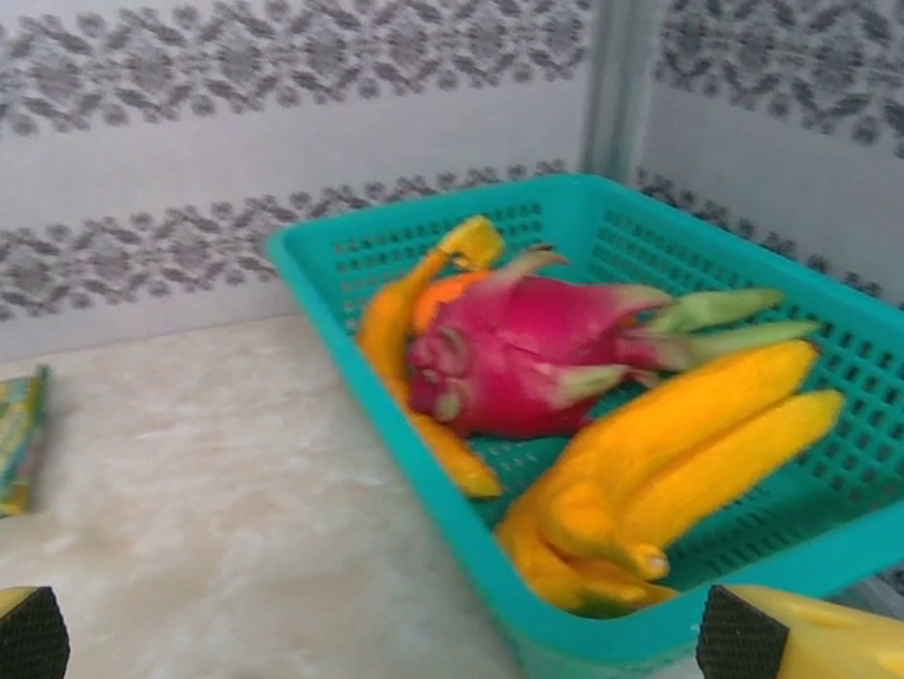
Does the extended centerline of the gripper come within 0.04 m of the dragon fruit? nope
how much further forward from the jaw tips to the dragon fruit
No need to be exact. 0.25 m ahead.
what's the side-to-side gap from the fingers to the teal basket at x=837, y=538
No need to be exact. Approximately 0.15 m to the right.
How far must the jaws travel forward to reach the level of the teal basket? No need to be exact. About 0.10 m.
